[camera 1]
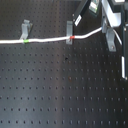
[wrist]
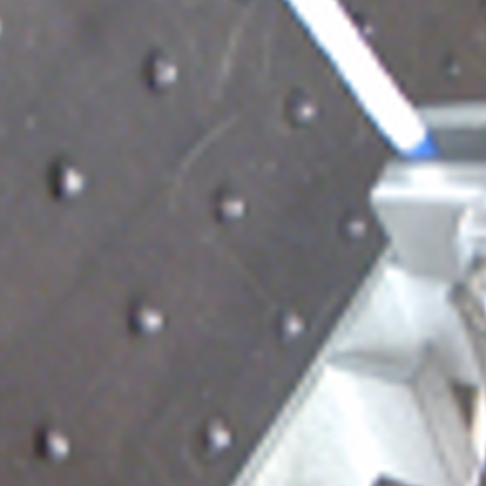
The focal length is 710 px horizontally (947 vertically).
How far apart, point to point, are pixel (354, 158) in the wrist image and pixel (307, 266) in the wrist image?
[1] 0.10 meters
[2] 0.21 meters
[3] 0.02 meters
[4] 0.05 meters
[3]
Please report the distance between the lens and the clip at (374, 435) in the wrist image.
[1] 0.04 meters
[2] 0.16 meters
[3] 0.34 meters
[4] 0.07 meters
[2]
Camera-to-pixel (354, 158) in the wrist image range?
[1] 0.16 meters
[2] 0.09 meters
[1]
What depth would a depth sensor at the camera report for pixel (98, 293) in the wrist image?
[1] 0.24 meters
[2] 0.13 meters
[2]
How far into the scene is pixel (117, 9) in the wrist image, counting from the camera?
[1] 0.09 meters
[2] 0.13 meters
[2]
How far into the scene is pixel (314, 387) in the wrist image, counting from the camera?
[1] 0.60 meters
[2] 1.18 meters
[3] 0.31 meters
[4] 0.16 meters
[4]
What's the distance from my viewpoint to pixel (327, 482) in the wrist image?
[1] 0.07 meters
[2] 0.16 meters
[2]
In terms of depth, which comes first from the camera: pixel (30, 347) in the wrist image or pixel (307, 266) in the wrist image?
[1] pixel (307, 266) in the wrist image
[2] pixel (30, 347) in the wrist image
[2]
